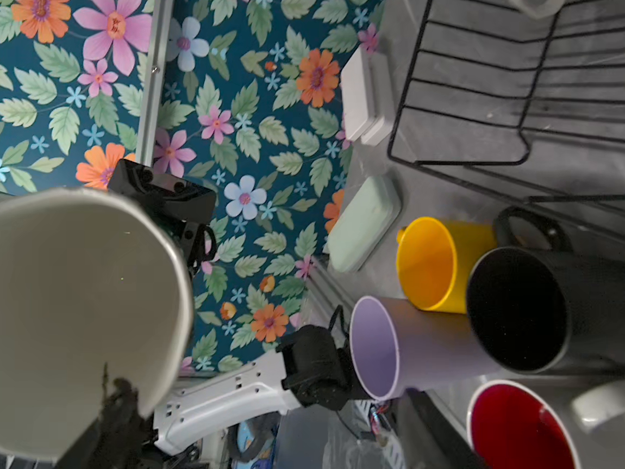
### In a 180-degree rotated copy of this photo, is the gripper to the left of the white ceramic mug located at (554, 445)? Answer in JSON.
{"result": "no"}

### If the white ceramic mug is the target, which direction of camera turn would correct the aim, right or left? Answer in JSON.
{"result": "right"}

